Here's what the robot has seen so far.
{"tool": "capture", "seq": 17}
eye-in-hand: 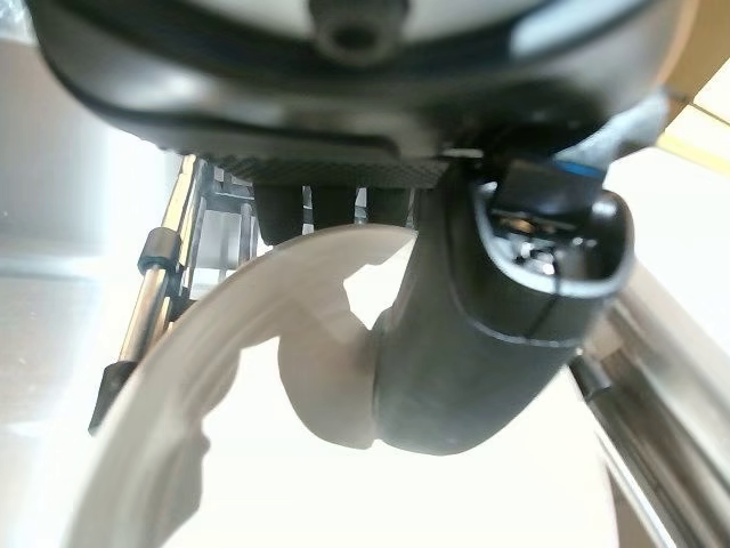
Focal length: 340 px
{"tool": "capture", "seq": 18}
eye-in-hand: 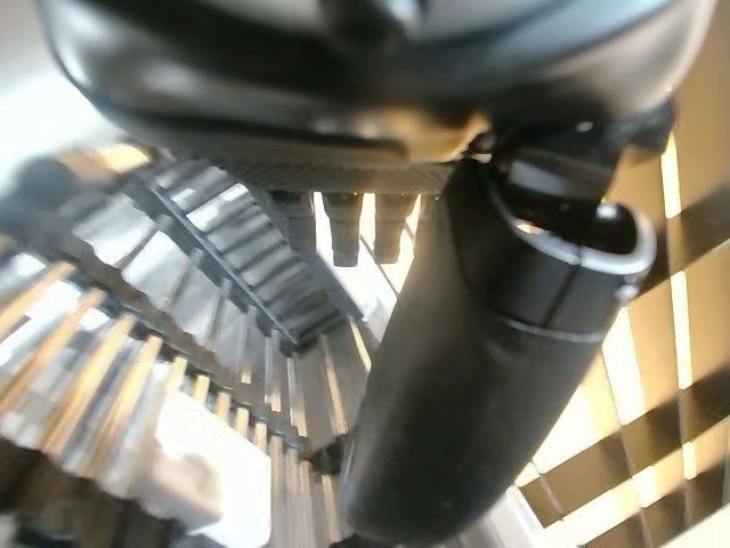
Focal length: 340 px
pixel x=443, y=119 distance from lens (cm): 5
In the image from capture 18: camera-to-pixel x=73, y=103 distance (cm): 12
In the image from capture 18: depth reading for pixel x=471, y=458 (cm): 7
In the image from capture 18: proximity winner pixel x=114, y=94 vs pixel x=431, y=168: pixel x=114, y=94
